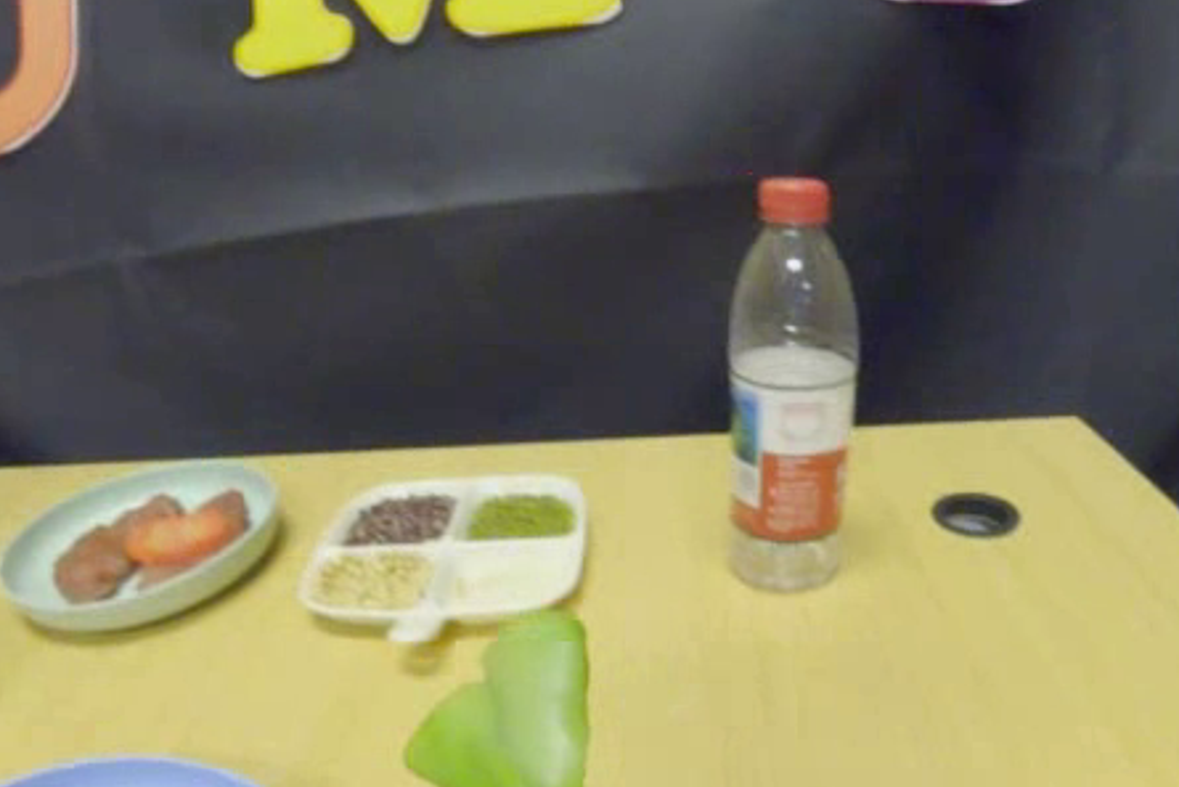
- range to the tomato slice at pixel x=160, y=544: 51.5 centimetres.
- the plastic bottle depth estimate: 38.6 centimetres.
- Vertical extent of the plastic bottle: 22.9 centimetres.
